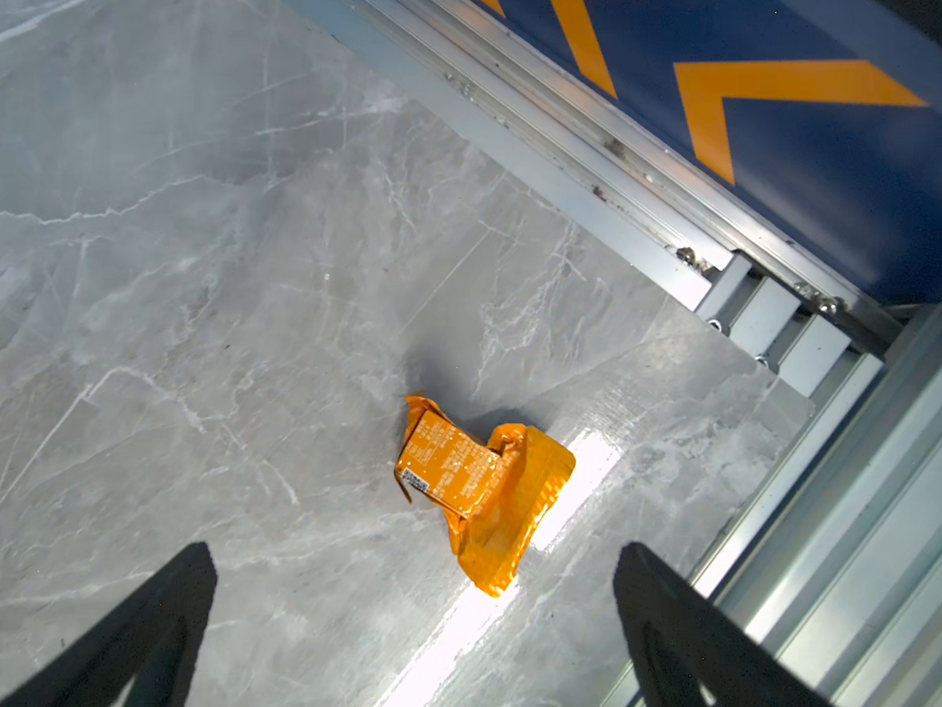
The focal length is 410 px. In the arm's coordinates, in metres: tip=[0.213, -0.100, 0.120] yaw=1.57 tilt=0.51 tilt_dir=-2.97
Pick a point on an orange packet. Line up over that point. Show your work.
Orange packet: pixel (480, 482)
Spot straight below the gripper: (428, 455)
Gap right in the picture ≈ 0.023 m
Gap up in the picture ≈ -0.012 m
Picture right, in the arm's axes = (cos(yaw), sin(yaw)) = (cos(1.57), sin(1.57)) = (0.001, 1.000)
Picture up, in the arm's axes = (-sin(yaw), cos(yaw)) = (-1.000, 0.001)
Move = gap right × picture right + gap up × picture up = 0.023 × (0.001, 1.000) + (-0.012) × (-1.000, 0.001) = (0.012, 0.023) m
Goal = tip + move = (0.213, -0.100) + (0.012, 0.023) = (0.225, -0.077) m
Distance to move = √(0.012² + 0.023²) = 0.026 m
Lined up before moving (within 0.02 m)? 0.026 ≥ 0.02, so no
